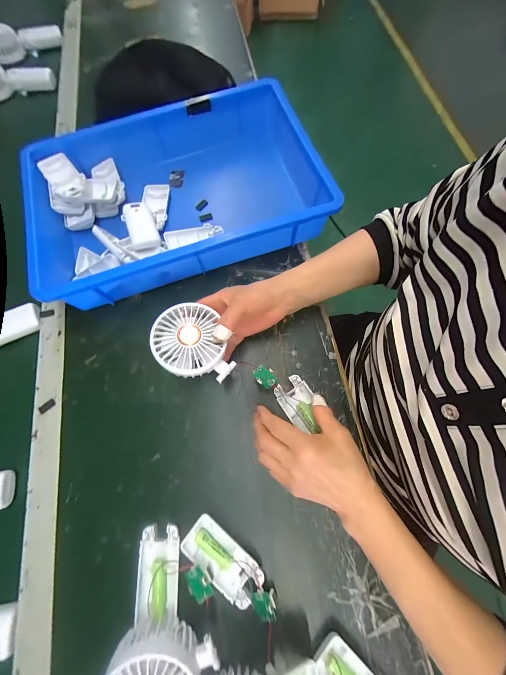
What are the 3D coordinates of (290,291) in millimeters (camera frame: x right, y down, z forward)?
(46, -56, 304)

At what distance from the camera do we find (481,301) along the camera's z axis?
18.1 centimetres

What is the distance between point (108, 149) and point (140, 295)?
0.277 m

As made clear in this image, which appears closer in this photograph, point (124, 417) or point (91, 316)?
point (124, 417)

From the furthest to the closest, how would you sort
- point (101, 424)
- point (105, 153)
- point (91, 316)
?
point (105, 153) > point (91, 316) > point (101, 424)

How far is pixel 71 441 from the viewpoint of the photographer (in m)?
0.333

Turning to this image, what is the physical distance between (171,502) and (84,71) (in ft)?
3.136

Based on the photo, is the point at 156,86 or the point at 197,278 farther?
the point at 156,86

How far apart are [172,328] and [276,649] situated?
1.227 ft

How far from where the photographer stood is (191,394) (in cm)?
35.1

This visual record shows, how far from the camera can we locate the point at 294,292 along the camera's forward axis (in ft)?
1.007

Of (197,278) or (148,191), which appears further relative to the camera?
(148,191)

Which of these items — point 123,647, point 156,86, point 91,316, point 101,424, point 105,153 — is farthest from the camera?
point 156,86

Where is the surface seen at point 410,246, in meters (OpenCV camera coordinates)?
(0.189, -0.109, 0.297)

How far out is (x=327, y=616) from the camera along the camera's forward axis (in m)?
0.275

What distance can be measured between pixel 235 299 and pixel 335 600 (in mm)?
353

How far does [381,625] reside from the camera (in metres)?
0.266

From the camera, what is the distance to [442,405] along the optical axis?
0.195 meters

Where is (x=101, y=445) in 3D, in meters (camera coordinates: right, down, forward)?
(-0.202, 0.144, 0.330)

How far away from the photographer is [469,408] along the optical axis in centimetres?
18.2

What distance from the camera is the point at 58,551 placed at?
0.294m

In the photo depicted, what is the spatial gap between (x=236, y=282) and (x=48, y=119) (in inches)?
34.31

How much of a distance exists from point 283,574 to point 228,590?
0.210 ft
